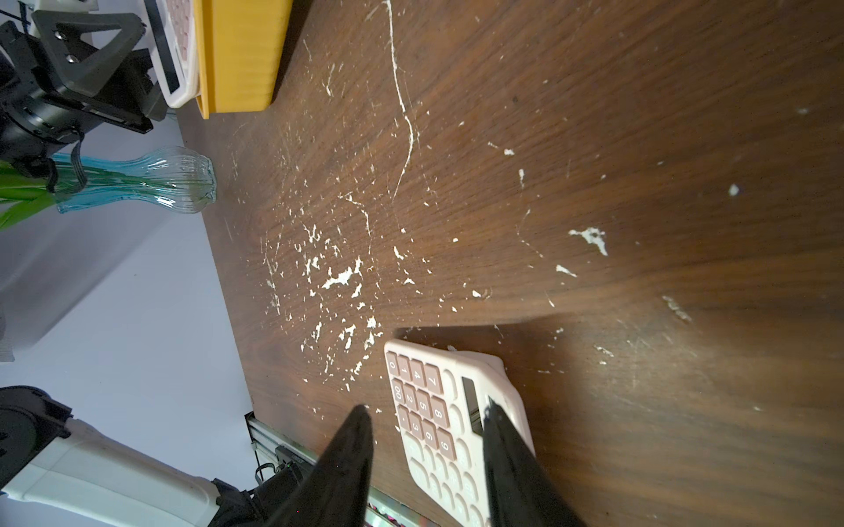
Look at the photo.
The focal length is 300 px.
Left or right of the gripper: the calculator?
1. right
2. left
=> 1
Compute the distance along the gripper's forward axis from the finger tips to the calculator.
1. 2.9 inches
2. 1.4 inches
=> 1
